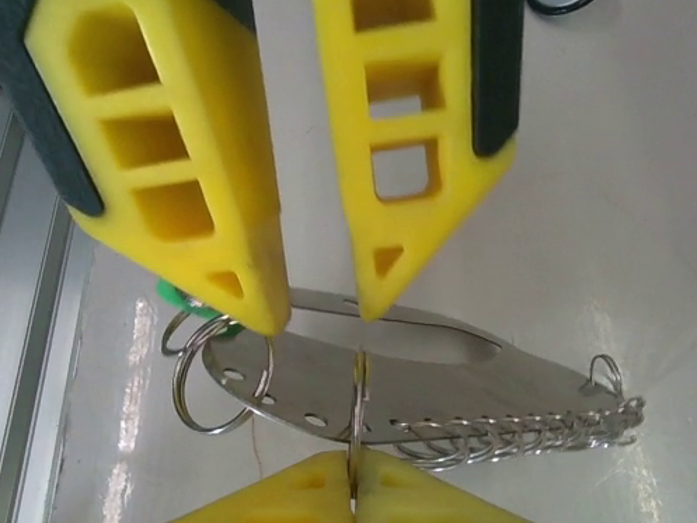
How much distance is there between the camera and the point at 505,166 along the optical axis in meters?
0.080

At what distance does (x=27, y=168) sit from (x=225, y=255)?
7.95 inches

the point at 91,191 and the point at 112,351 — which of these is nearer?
the point at 91,191

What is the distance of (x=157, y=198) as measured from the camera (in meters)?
0.082

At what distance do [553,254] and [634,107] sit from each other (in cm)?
10.1

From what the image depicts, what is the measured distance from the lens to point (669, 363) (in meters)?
0.212

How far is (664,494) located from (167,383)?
0.181 metres

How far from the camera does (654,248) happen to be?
23.6 centimetres

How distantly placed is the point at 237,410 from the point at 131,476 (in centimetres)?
4.1

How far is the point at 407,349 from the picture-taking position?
20.9 centimetres

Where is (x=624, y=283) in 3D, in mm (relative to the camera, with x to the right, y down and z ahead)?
(115, 9, 228)

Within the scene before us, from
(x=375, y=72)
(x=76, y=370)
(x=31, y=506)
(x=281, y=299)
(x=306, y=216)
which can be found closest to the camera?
(x=375, y=72)

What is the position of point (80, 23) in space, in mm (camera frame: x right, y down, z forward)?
(-33, -29, 68)

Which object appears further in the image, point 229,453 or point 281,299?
point 229,453

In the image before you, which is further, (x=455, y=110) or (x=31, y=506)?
(x=31, y=506)

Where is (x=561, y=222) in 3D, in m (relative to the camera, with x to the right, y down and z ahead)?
(0.093, -0.017, 0.240)

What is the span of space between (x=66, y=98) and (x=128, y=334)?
0.151 meters

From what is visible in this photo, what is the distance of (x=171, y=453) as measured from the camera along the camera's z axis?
7.39 inches

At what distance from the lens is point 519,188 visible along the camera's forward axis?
0.813 feet

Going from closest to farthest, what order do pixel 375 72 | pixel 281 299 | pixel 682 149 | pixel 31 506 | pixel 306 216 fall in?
pixel 375 72
pixel 281 299
pixel 31 506
pixel 306 216
pixel 682 149

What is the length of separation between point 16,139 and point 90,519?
0.170 m

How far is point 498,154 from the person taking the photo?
0.079 meters

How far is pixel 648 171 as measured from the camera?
25.6cm
